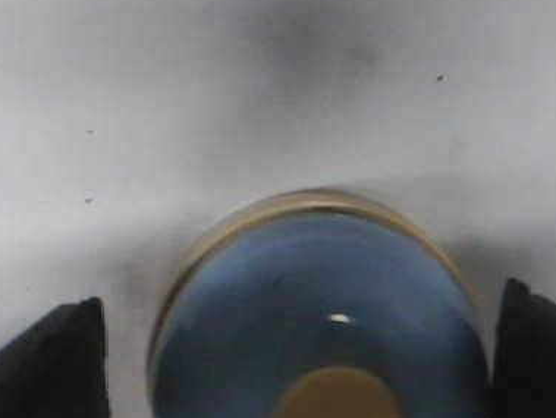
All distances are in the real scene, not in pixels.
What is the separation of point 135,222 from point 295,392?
0.06m

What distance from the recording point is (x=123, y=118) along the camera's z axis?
0.14m

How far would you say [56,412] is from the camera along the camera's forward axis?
0.344ft

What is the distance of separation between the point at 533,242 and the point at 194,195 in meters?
0.07

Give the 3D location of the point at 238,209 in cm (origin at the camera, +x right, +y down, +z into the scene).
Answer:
(-0.8, 0.0, 14.6)

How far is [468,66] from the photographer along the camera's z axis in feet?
0.48

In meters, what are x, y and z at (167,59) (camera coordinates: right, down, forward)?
(-0.022, -0.030, 0.143)

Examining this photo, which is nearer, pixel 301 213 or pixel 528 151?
pixel 301 213

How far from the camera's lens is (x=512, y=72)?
0.479ft

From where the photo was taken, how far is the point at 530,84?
14.6 centimetres

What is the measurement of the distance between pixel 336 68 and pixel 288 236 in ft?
0.14

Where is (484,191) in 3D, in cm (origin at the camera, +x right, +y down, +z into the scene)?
(4.3, -0.4, 14.8)

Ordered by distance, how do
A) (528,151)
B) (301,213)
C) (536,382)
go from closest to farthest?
(536,382) → (301,213) → (528,151)

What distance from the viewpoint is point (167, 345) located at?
119 mm

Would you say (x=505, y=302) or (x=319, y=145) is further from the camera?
(x=319, y=145)

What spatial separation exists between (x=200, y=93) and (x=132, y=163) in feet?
0.06

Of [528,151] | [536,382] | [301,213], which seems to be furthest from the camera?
[528,151]

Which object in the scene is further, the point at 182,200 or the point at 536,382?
the point at 182,200

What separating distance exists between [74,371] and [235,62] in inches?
2.62

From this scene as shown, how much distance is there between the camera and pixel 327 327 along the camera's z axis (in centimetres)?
11.1

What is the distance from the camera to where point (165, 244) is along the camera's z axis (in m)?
0.15

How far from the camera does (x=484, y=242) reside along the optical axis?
149 millimetres
